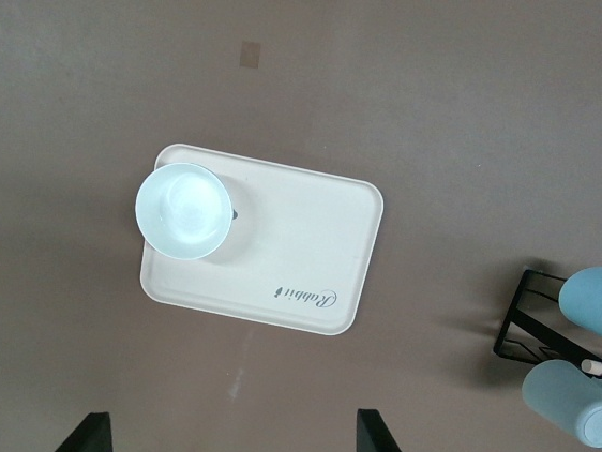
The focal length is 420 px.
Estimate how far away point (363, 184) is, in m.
0.547
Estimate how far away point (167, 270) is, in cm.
58.4
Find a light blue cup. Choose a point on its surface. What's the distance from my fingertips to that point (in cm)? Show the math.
Where the fingertips would meet: pixel (236, 418), depth: about 16.4 cm
Light blue cup: pixel (582, 291), depth: about 46.7 cm
Ahead = object depth - fingertip depth = 46.7 - 16.4 = 30.3 cm
Right of the fingertips: about 37.3 cm
Down from the fingertips: about -2.8 cm
Straight-line distance = sqrt(ahead^2 + right^2 + down^2) = sqrt(30.3^2 + 37.3^2 + (-2.8)^2) = 48.1 cm
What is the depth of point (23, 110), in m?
0.540
